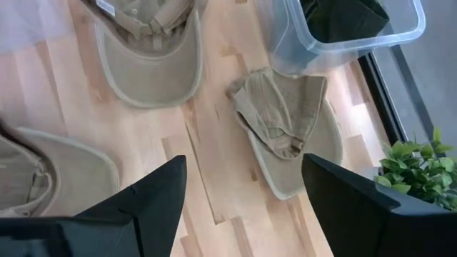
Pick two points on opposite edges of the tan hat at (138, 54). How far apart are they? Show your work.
Real span ≈ 14.8 cm
Endpoints: (99, 54), (201, 54)
Span in pixels = 201 − 99 = 102 px
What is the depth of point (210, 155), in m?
0.385
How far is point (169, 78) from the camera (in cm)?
38.2
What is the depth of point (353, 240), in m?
0.071
